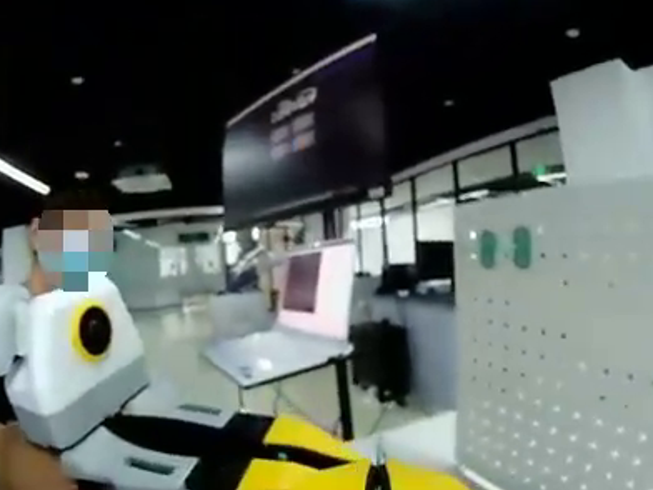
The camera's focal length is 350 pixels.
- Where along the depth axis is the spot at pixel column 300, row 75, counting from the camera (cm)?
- The spot at pixel column 300, row 75 lies at roughly 78.4 cm from the camera.
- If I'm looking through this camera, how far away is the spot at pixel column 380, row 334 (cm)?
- In camera coordinates, the spot at pixel column 380, row 334 has a depth of 253.2 cm.
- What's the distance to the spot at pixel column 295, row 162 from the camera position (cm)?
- Along the camera's viewing axis, the spot at pixel column 295, row 162 is 77.7 cm out.
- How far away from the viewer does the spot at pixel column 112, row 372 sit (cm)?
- The distance from the camera to the spot at pixel column 112, row 372 is 13.8 cm.
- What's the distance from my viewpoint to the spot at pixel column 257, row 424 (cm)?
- Relative to the camera, the spot at pixel column 257, row 424 sits at a depth of 14.1 cm.
